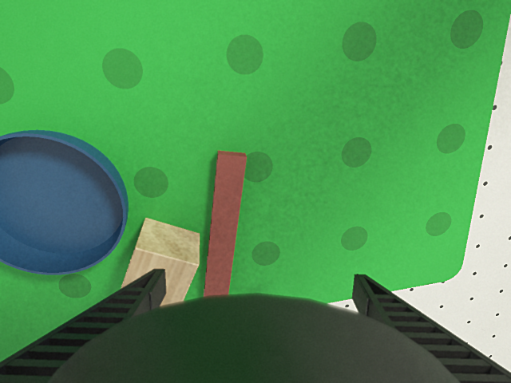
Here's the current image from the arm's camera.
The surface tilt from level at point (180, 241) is 90°.
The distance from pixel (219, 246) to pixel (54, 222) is 7.3 centimeters.
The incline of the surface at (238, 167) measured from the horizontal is 0°.
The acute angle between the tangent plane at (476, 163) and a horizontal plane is 0°.
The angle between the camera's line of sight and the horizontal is 65°.
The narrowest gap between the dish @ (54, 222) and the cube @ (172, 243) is 0.6 centimeters.
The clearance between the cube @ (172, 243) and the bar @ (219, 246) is 0.5 centimeters.
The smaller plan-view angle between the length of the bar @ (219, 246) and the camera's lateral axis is 82°.
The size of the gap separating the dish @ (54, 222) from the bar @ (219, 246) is 3.6 centimeters.
